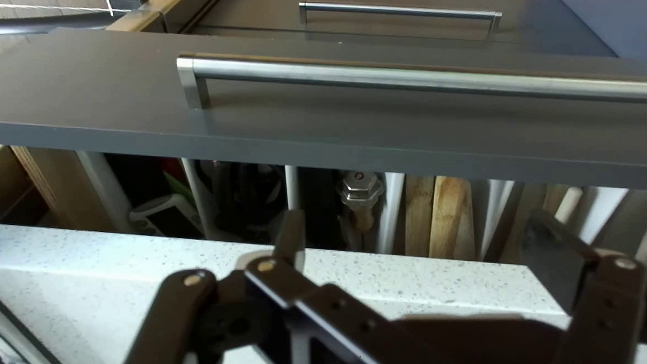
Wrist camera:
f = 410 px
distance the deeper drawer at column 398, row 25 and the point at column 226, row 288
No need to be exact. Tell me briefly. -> Somewhere around 27 inches.
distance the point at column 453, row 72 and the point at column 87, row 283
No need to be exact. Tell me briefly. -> Somewhere around 12 inches.
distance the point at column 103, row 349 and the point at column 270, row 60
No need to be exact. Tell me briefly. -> Somewhere around 12 inches.
